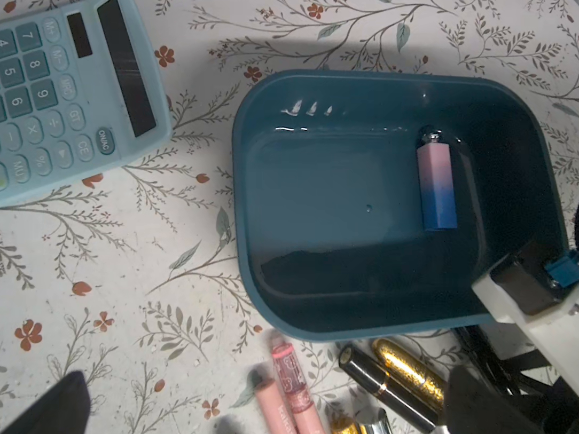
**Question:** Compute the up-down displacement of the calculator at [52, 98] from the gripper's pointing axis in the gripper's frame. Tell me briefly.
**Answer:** You need 1.0 in up.

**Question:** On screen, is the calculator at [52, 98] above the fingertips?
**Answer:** Yes.

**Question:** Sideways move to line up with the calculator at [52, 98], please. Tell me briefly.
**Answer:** From here, 5.7 in to the left.

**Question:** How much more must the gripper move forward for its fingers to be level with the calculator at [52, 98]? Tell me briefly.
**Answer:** The calculator at [52, 98] is 7.2 in ahead.

